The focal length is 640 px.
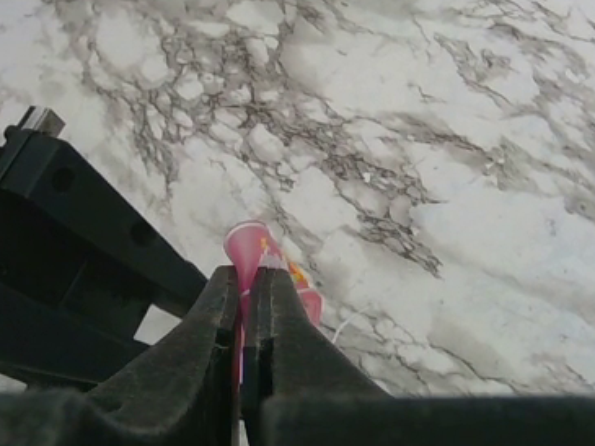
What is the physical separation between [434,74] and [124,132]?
0.25 m

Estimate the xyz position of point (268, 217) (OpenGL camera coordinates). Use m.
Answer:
(-0.021, 0.004, -0.456)

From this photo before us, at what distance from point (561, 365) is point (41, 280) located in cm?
30.7

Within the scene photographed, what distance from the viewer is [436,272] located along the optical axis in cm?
42.0

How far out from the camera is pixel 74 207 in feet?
0.62

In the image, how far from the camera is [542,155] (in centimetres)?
45.7

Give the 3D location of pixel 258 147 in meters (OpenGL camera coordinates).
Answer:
(-0.030, 0.058, -0.490)

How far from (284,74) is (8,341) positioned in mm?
387

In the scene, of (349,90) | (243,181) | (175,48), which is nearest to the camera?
(243,181)

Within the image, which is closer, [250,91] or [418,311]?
[418,311]

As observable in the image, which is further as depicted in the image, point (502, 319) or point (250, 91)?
point (250, 91)

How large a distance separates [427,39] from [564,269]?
8.76 inches

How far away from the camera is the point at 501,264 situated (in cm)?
41.8

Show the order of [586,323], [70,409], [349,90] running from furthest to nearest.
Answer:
[349,90], [586,323], [70,409]

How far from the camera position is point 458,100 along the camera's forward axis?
1.609 feet

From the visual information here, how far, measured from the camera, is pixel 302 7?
0.56 meters

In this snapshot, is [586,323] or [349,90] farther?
[349,90]

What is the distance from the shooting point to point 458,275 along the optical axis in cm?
41.7

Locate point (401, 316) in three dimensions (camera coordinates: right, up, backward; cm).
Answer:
(6.5, -5.9, -40.8)

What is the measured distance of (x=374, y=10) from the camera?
21.74 inches

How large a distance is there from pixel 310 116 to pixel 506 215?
165 millimetres

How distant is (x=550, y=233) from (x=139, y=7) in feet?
1.35

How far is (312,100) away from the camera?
0.51m
